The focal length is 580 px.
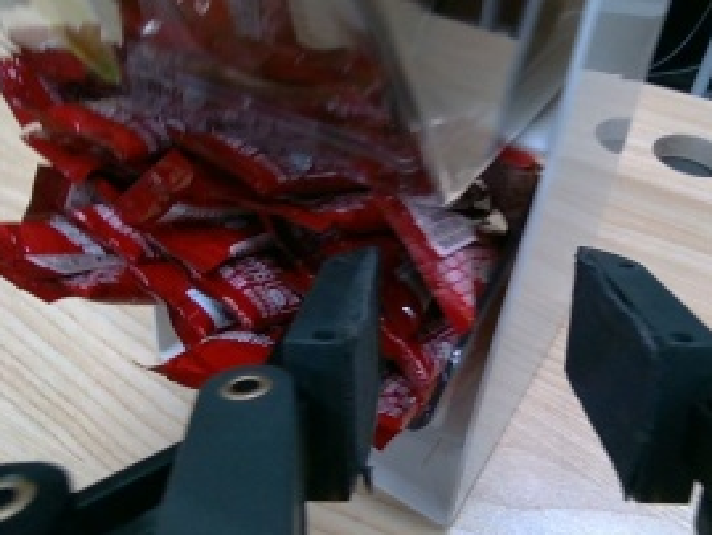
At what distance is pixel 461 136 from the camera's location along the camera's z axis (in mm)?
98

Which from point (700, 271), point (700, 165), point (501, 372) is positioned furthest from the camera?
point (700, 165)

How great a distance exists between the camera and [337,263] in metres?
0.097

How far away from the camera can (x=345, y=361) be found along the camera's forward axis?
0.074 meters

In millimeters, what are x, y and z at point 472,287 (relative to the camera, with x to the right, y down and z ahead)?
(26, 4, 125)

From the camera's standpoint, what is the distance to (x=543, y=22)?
0.109m

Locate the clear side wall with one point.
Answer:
(559,197)

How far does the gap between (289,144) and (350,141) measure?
0.045 feet

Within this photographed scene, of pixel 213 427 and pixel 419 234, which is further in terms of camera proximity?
pixel 419 234

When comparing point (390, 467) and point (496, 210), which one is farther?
point (390, 467)

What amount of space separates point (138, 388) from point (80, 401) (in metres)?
0.021

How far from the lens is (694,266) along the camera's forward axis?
0.879 feet

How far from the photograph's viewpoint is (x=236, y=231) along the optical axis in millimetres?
140

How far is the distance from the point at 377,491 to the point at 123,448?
9.5cm

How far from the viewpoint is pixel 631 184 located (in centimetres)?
32.0

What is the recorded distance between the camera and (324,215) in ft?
0.361

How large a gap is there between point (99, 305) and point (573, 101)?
23.2 centimetres

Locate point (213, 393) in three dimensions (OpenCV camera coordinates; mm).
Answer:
(-17, 15, 71)
